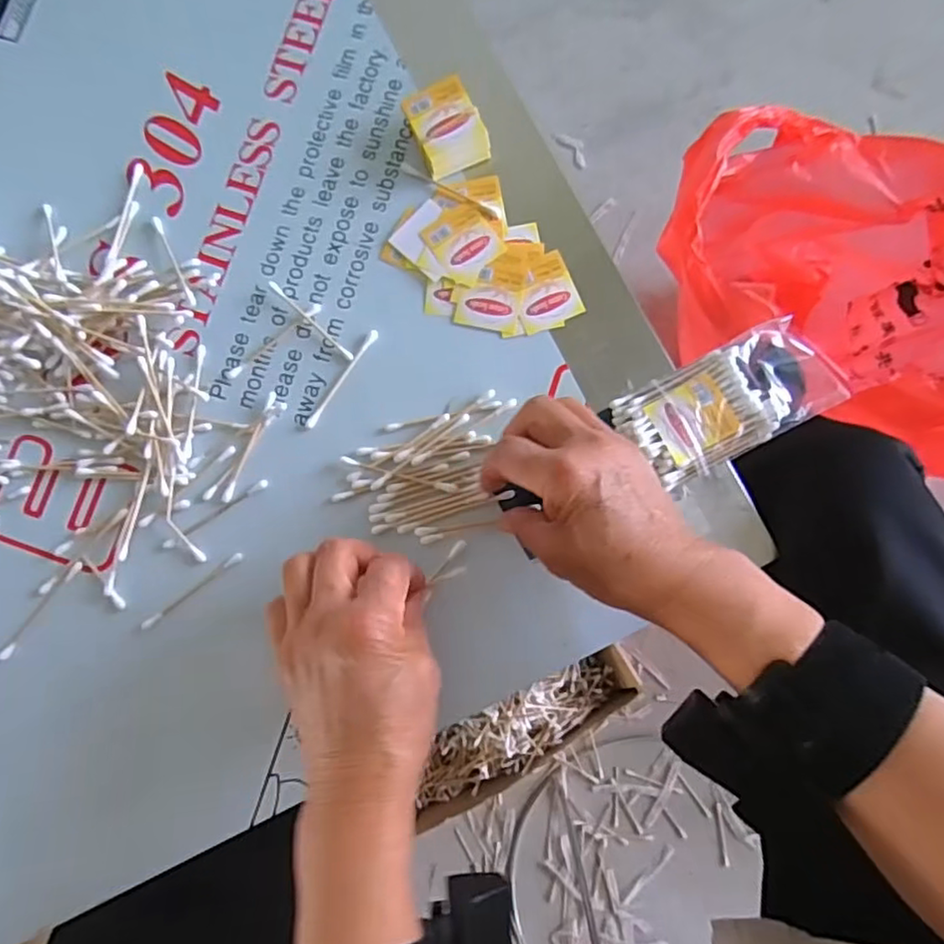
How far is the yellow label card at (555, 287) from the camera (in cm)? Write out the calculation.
Endpoints: (535, 261), (564, 326)
Actual size ~ 4.4 cm
Apparent size = sqrt((564 - 535)**2 + (326 - 261)**2) = 71 px
Focal length ~ 640 px
Distance = focal length * actual size / apparent size = 640 * 4.4 / 71 = 39.7 cm
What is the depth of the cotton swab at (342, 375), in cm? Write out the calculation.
Endpoints: (376, 330), (306, 428)
Actual size ~ 7.5 cm
Apparent size = sqrt((376 - 306)**2 + (428 - 330)**2) = 120 px
Distance = focal length * actual size / apparent size = 640 * 7.5 / 120 = 40.0 cm
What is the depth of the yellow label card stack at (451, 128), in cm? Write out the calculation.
Endpoints: (428, 85), (466, 169)
Actual size ~ 5.9 cm
Apparent size = sqrt((466 - 428)**2 + (169 - 85)**2) = 92 px
Distance = focal length * actual size / apparent size = 640 * 5.9 / 92 = 41.0 cm
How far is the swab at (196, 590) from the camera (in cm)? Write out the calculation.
Endpoints: (140, 629), (242, 554)
Actual size ~ 7.8 cm
Apparent size = sqrt((242 - 140)**2 + (629 - 554)**2) = 127 px
Distance = focal length * actual size / apparent size = 640 * 7.8 / 127 = 39.3 cm
